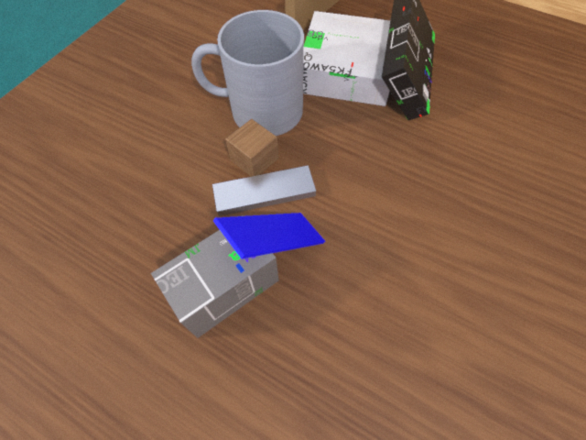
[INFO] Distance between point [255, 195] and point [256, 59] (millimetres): 171
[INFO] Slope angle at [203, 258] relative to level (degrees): 0
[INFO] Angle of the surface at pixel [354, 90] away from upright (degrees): 0
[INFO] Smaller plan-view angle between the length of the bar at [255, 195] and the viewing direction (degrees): 78
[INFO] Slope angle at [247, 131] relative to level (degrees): 0
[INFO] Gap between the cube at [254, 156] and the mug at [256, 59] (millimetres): 8
